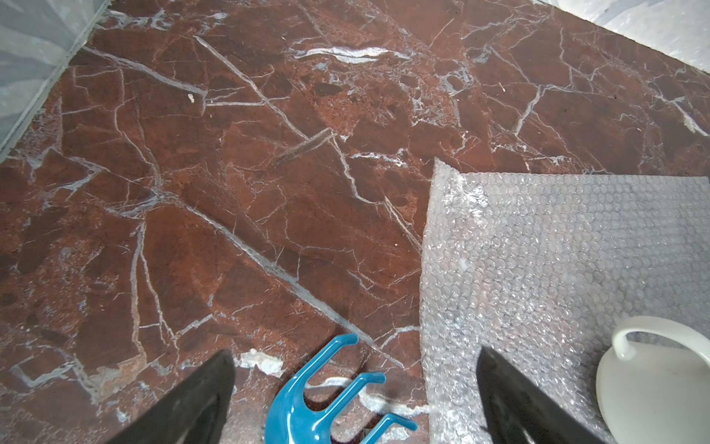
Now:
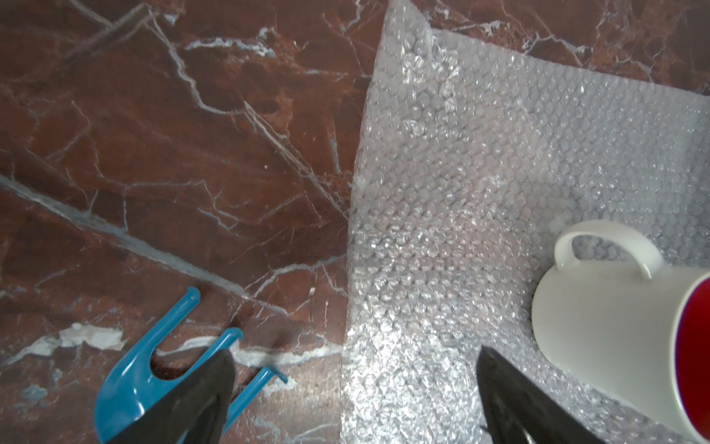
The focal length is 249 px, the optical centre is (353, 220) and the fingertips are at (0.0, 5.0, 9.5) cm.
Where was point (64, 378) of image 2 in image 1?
[237, 394]
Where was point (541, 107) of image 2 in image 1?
[551, 209]
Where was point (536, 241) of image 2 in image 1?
[575, 326]
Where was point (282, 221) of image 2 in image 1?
[405, 289]
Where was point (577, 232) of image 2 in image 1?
[631, 328]
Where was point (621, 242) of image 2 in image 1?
[678, 338]
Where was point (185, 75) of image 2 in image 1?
[349, 175]
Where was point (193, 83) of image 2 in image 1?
[353, 180]
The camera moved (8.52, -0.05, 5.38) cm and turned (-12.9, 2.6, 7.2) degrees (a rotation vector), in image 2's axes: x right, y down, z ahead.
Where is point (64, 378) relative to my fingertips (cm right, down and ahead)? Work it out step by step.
Match in image 1: (237, 394)
Lens distortion: small
With the camera's turn undone = (237, 394) rotated by (12.9, -2.6, -7.2) degrees = (255, 335)
Shift in x = 255 - 64 = 191 px
Pixels from centre = 255 - 353 = -98 px
Depth = (focal length × move right - pixels from centre × move ahead) / shift = (249 × 8.52 - (-98) × 5.38) / 191 = (2121.48 - (-527.24)) / 191 = 2648.72 / 191 = 13.9 cm
Right of the camera ≈ -16.2 cm
Down from the camera ≈ 8.3 cm
Offset = (right, down, depth) - fingertips = (-16.2, 8.3, 13.9) - (0.0, 5.0, 9.5) = (-16.2, 3.3, 4.4) cm
Would closing now pinch that exact spot? no
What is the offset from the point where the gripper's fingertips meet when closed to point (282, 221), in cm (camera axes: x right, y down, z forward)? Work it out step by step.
Match in image 1: (405, 289)
Lens distortion: small
With the camera's turn undone = (405, 289) rotated by (12.9, -2.6, -7.2) degrees = (396, 225)
Shift in x = 396 - 282 = 114 px
Pixels from centre = 396 - 353 = 43 px
Depth = (focal length × move right - pixels from centre × move ahead) / shift = (249 × 8.52 - 43 × 5.38) / 114 = (2121.48 - 231.34) / 114 = 1890.14 / 114 = 16.6 cm
Right of the camera = (x - centre x) × depth / focal length = (282 - 353) × 16.6 / 249 = -4.7 cm
Down from the camera = (y - centre y) × depth / focal length = (221 - 220) × 16.6 / 249 = 0.1 cm
Offset = (right, down, depth) - fingertips = (-4.7, 0.1, 16.6) - (0.0, 5.0, 9.5) = (-4.7, -4.9, 7.1) cm
Would closing now pinch that exact spot? no
